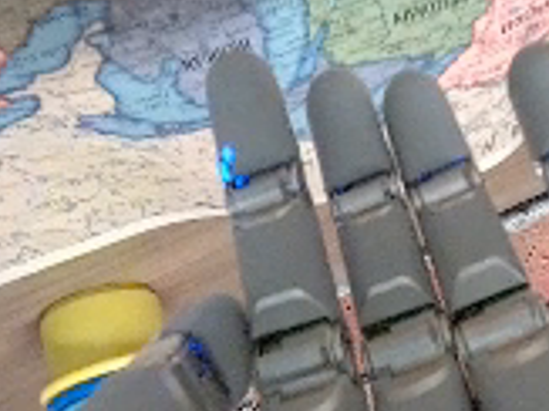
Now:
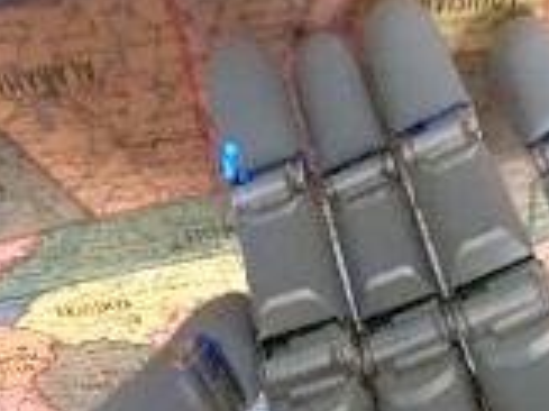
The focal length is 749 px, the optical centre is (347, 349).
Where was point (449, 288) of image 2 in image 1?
moved
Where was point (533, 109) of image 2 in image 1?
moved
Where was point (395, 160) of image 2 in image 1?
moved
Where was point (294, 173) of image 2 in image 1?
moved
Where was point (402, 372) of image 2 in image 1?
moved
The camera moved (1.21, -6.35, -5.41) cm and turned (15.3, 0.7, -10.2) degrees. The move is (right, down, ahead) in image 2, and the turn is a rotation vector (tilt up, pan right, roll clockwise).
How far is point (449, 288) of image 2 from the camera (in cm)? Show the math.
Match in image 1: it moved, so can't triangulate
Estimated depth ≈ 11.1 cm
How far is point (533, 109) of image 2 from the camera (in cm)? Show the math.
Match in image 1: it moved, so can't triangulate
Estimated depth ≈ 12.1 cm
